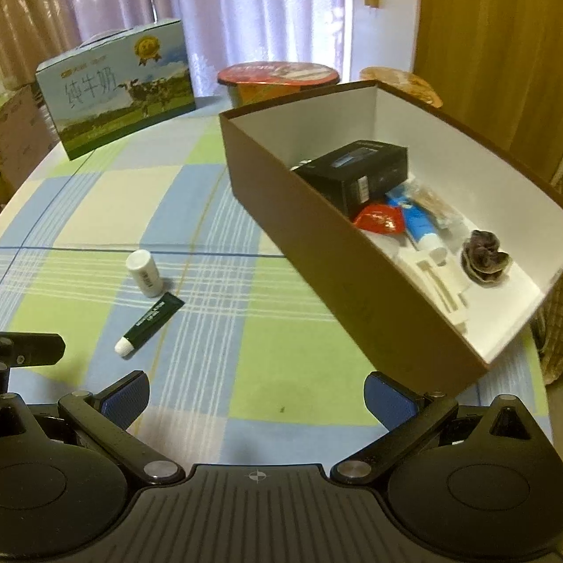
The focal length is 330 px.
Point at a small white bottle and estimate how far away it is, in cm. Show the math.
Position in the image: (141, 265)
Opposite edges: (133, 251), (156, 296)
Size in pixels = √((156 − 133)² + (296 − 251)²) = 51 px
Actual size ≈ 5.1 cm
Distance = focal length × actual size ÷ size in pixels = 330 × 5.1 ÷ 51 = 33.0 cm
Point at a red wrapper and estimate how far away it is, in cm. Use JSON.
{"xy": [379, 217], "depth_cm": 33.5}
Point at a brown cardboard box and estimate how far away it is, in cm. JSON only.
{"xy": [395, 325], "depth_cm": 20.8}
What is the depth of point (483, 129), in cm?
56.1
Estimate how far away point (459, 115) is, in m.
0.552
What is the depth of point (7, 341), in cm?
12.0
